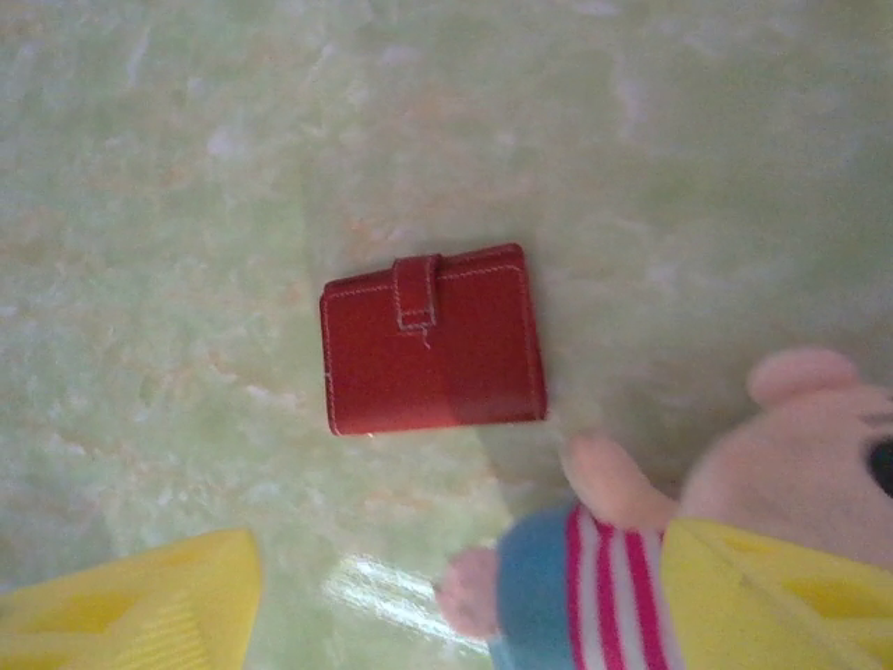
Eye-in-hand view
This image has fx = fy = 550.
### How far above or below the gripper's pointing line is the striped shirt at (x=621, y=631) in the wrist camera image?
Down: 76 mm.

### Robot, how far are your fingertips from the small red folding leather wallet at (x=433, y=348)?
Around 154 mm.

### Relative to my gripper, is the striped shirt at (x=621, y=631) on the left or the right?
Right.

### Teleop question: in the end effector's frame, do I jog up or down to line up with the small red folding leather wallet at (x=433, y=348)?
Down.

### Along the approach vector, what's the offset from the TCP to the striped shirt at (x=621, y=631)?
Around 40 mm.

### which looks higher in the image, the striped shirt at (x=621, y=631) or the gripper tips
The gripper tips.

